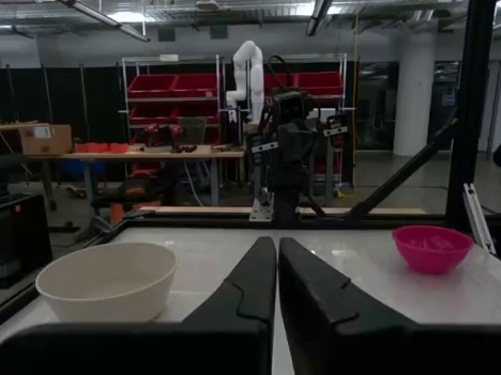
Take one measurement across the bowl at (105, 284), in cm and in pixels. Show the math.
True size ≈ 16.2 cm
Edge pixels: (35, 282), (171, 282)
Size in the image = 171 - 35 = 136 px
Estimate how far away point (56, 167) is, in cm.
382.6
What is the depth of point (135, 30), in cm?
452.6
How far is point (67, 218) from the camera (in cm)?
340.2
